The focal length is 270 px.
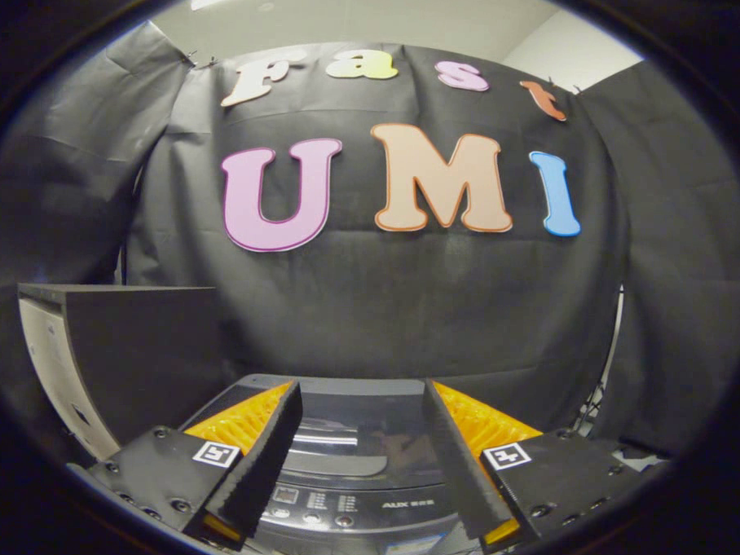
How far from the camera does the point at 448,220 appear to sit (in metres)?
0.386

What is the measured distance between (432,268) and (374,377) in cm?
21.2

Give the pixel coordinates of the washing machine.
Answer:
(367,502)

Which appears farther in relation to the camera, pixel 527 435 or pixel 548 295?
pixel 548 295

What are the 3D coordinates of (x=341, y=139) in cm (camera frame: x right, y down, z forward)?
(-4.8, -26.0, 38.3)

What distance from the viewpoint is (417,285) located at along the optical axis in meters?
0.390

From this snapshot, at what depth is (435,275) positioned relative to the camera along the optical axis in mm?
391

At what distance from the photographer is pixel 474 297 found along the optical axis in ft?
1.294

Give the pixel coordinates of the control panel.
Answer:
(326, 502)

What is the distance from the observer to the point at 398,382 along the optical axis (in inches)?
14.93

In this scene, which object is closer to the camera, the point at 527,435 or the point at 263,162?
the point at 527,435

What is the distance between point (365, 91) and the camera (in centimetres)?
38.1

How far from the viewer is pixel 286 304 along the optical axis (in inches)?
15.24

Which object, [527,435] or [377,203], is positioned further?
[377,203]

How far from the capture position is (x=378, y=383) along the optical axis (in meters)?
0.375

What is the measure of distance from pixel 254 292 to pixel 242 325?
6.4cm

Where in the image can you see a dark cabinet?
[147,355]

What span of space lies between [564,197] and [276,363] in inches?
24.68

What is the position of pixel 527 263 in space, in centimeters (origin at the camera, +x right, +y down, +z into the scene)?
(26.7, -2.9, 39.8)

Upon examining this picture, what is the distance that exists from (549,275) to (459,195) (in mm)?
232

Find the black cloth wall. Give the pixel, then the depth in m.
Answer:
[416, 306], 0.391 m
